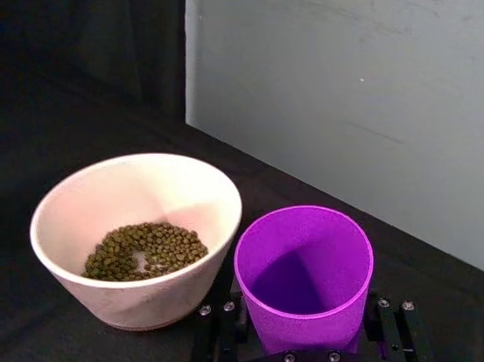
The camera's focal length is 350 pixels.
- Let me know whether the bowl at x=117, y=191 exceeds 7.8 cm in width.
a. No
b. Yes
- b
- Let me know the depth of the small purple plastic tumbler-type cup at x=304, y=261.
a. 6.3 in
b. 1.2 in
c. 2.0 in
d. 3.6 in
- a
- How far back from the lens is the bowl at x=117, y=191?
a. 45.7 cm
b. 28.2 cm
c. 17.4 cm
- b
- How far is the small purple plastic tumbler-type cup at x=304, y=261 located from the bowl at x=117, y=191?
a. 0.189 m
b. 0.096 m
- a
